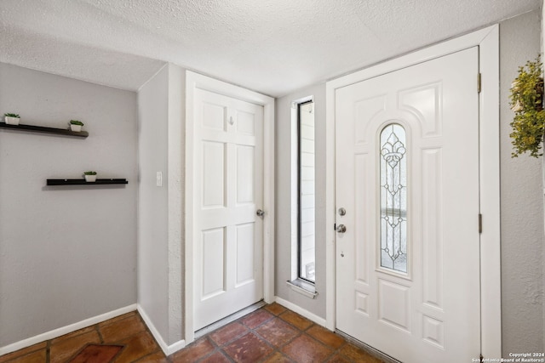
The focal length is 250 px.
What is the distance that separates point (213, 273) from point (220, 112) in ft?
4.66

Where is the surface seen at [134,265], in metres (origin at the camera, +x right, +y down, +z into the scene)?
(-1.34, 0.82, 2.40)

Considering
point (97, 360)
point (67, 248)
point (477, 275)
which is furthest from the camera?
point (67, 248)

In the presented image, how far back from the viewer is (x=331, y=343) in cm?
191

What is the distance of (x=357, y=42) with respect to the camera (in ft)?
5.01

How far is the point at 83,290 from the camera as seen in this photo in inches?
84.0

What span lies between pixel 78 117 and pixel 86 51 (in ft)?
2.32

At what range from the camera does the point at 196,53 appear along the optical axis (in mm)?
1664

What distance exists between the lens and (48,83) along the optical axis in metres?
1.96

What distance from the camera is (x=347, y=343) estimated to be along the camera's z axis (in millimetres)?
1895

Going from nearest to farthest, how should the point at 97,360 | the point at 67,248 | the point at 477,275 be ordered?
the point at 477,275 → the point at 97,360 → the point at 67,248

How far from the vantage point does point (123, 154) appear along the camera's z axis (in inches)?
91.3

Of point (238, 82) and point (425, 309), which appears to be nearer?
point (425, 309)

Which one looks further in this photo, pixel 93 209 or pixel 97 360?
pixel 93 209

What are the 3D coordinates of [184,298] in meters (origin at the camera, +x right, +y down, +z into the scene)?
(-0.68, 0.91, 1.91)

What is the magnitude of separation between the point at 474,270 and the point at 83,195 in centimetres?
290

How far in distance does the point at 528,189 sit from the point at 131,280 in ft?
9.98

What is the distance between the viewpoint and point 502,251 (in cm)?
132

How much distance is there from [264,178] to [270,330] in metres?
1.37

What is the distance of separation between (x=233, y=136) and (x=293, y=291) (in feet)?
5.21

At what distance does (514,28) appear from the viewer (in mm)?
1285

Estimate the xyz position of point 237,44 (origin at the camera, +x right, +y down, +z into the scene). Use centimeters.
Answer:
(-22, -87, 155)

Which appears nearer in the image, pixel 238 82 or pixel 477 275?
pixel 477 275
